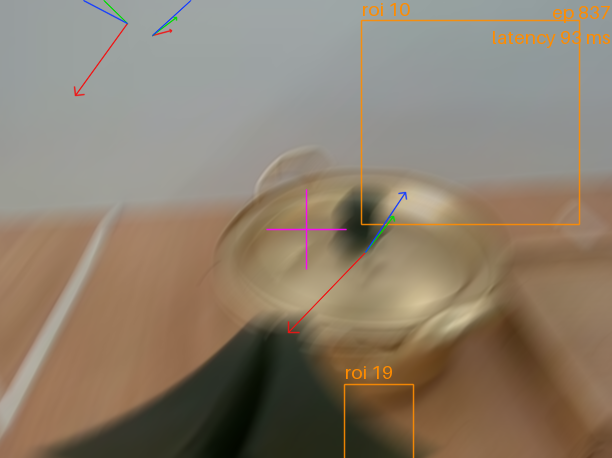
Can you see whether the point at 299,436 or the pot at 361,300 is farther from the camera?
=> the pot at 361,300
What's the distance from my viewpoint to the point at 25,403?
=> 287 millimeters
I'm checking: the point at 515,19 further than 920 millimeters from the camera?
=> no
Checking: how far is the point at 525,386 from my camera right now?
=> 279 millimeters
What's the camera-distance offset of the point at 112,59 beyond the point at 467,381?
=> 126 millimeters
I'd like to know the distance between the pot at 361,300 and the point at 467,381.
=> 98 millimeters
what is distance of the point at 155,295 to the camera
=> 371 millimeters
